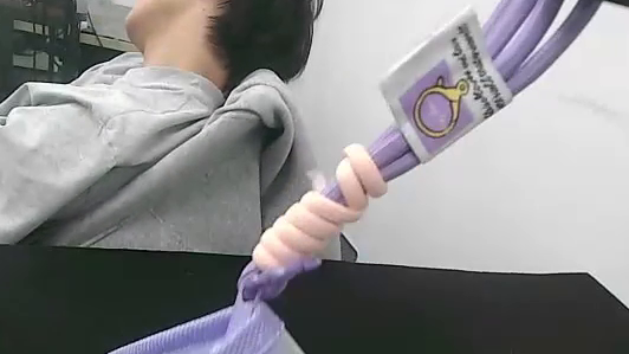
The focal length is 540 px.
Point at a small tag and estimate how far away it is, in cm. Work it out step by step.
Position in the image: (445, 88)
Endpoints: (396, 121), (489, 56)
Size in the image = sqrt((489 - 396)^2 + (121 - 56)^2) = 113 px
Actual size ≈ 3.6 cm
Distance = focal length * actual size / size in the image = 540 * 3.6 / 113 = 17.2 cm
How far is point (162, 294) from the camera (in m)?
0.49
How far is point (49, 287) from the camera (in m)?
0.46
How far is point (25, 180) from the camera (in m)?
0.55
